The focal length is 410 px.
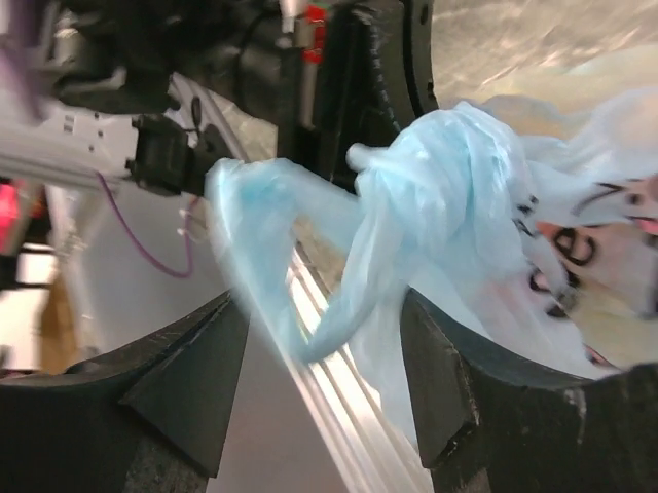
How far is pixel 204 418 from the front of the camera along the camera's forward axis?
0.100m

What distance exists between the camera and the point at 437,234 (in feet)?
0.486

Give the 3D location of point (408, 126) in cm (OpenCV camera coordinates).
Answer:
(2.8, -4.6, 15.8)

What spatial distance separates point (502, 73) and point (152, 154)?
14.86 inches

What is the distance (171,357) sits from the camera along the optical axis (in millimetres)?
83

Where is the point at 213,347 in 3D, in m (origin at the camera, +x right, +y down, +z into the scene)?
(-0.033, 0.027, 0.106)

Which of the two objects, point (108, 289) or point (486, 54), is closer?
point (486, 54)

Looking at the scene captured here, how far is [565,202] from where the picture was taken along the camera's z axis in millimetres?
192

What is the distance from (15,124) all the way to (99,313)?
536 mm

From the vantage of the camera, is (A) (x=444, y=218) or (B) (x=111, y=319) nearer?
(A) (x=444, y=218)

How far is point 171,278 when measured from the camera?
648 millimetres

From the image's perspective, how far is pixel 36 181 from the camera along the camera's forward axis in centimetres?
64.8

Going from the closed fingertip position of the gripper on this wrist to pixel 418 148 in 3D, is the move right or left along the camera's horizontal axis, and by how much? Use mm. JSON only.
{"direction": "right", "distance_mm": 35}

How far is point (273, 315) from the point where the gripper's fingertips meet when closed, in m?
0.032

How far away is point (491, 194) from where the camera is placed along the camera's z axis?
0.154 meters

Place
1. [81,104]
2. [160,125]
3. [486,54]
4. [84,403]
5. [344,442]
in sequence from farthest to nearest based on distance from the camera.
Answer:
1. [160,125]
2. [344,442]
3. [486,54]
4. [81,104]
5. [84,403]

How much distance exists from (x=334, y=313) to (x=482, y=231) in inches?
2.94

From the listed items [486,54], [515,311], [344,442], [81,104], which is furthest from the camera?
[344,442]

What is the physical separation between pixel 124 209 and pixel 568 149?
2.633 ft

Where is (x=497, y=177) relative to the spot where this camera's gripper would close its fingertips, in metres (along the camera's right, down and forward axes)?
(0.066, -0.044, 0.003)

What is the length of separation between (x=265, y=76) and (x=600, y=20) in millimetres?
281

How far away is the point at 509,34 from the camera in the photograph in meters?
0.350

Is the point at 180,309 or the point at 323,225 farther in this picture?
the point at 180,309

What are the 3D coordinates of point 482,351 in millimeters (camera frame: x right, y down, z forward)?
(31, 23, 86)

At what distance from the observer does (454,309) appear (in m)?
0.164

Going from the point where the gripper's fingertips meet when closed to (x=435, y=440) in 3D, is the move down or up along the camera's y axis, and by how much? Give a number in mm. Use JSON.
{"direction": "down", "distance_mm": 27}

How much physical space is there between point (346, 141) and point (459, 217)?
0.062 m
